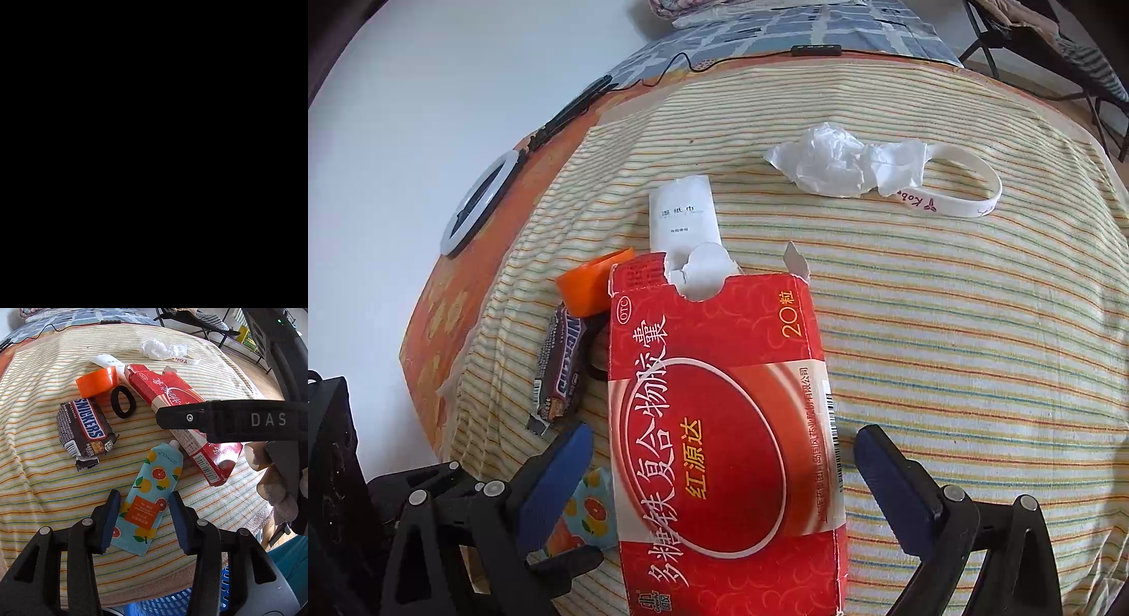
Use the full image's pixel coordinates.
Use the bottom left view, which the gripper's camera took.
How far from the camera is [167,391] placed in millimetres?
129

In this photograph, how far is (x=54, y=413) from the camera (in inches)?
4.99

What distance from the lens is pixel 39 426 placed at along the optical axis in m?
0.117

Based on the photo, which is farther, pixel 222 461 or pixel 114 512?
pixel 222 461

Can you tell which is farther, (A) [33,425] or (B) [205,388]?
(B) [205,388]

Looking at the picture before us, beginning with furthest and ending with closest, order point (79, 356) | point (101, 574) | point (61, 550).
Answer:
point (79, 356), point (101, 574), point (61, 550)

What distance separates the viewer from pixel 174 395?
13.1 cm

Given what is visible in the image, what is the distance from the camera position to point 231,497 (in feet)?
0.491

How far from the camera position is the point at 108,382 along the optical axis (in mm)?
122

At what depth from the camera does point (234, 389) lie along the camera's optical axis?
25.3 centimetres

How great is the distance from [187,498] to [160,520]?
0.115 feet

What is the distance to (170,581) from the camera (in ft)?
0.334

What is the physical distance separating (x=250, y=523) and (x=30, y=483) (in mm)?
250

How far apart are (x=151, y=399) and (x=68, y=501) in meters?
0.116

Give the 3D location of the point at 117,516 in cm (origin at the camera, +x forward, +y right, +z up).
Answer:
(10.2, -2.7, -4.1)

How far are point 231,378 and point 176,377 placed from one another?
8.83 inches

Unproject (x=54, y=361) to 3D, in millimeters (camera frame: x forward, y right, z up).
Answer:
(152, -157, 163)
